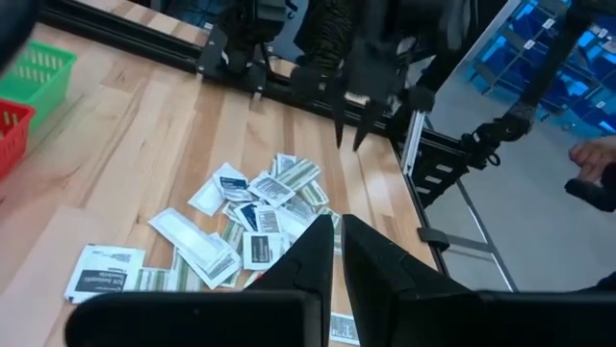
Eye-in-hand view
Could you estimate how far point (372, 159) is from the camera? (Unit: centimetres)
61.0cm or so.
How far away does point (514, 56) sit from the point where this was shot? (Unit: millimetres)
Estimated at 3813mm.
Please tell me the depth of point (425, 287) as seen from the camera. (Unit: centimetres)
5.9cm or so.
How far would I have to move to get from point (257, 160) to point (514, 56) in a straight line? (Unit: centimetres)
Straight line: 447.7cm.
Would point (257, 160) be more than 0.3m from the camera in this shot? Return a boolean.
true
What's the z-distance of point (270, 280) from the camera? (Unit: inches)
That's 2.5in.
